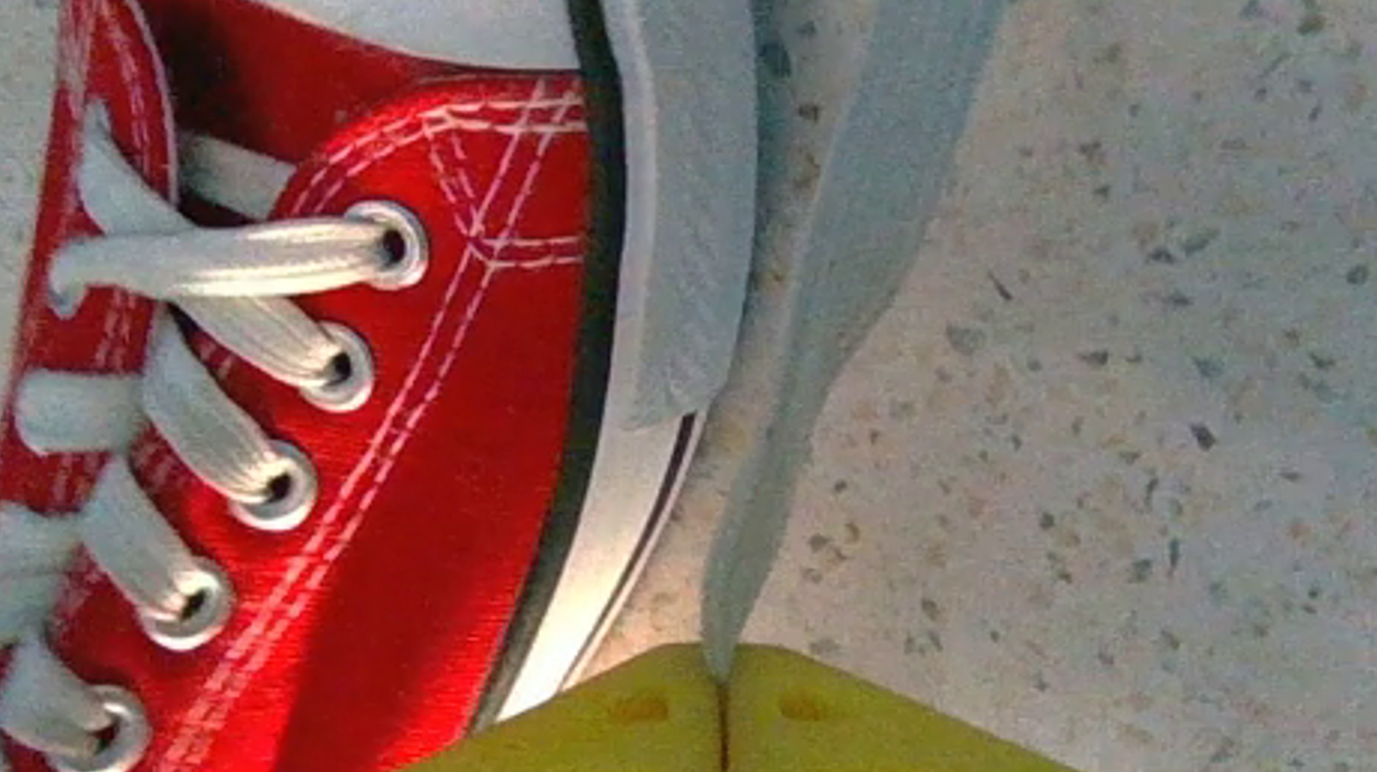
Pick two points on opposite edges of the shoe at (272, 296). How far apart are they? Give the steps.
Physical span: about 8.2 cm
Edges: (38, 228), (693, 419)
Apparent span = sqrt((693 - 38)^2 + (419 - 228)^2) = 682 px
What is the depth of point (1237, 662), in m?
0.127
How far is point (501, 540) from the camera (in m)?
0.127
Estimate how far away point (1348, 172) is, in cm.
11.9
